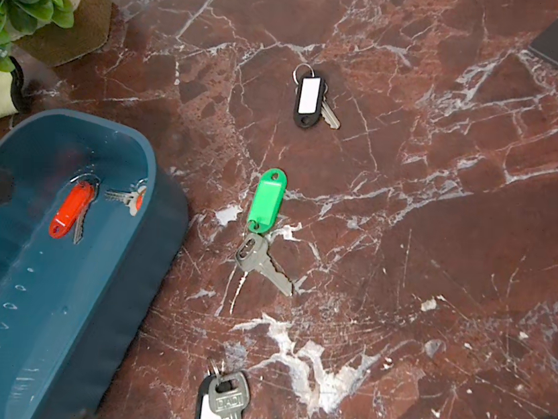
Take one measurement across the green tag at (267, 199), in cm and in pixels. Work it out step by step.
Real span ≈ 4.8 cm
Edge pixels: (256, 232), (278, 169)
Apparent span = sqrt((278 - 256)^2 + (232 - 169)^2) = 67 px
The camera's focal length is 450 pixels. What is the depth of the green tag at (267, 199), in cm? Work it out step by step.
Distance from the camera = focal length * real span / apparent span = 450 * 4.8 / 67 = 32.2 cm
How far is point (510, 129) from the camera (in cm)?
30.5
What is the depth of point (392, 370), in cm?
26.0
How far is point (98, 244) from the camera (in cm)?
35.7
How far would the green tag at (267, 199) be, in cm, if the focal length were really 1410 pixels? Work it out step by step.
Distance from the camera = focal length * real span / apparent span = 1410 * 4.8 / 67 = 101.0 cm
